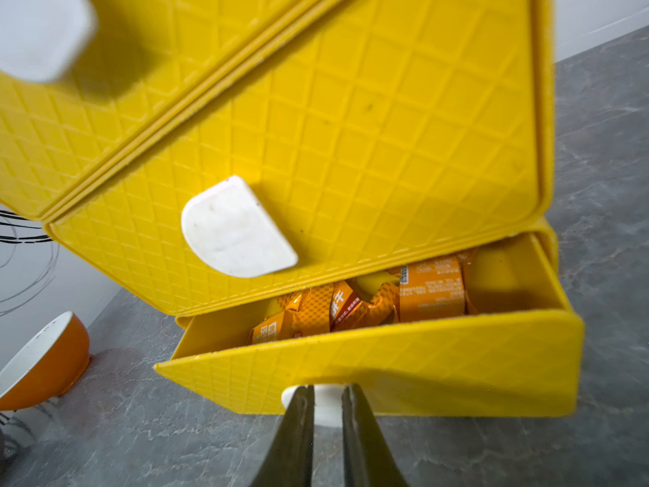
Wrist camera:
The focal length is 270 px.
camera range to point (x=349, y=133): 3 in
point (x=80, y=345) distance from lens: 14 in
point (x=245, y=221) z-depth: 3 in
spatial distance point (x=80, y=345) to point (x=245, y=221): 17 in
point (x=325, y=279) depth (from camera): 4 in
depth to point (x=105, y=236): 4 in
distance camera to point (x=604, y=443): 4 in
point (x=450, y=469) range from camera: 5 in
